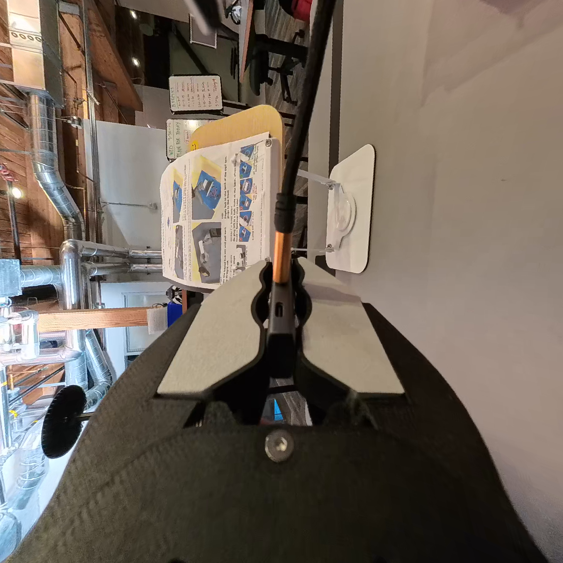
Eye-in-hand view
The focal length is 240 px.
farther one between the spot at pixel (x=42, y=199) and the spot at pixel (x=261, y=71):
The spot at pixel (x=42, y=199)
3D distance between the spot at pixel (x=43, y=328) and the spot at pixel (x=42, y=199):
6.9 ft
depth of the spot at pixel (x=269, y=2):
13.4 ft
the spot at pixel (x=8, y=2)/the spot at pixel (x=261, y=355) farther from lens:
The spot at pixel (x=8, y=2)
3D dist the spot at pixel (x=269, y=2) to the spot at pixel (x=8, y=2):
12.1 ft
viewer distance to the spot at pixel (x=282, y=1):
6.8 ft
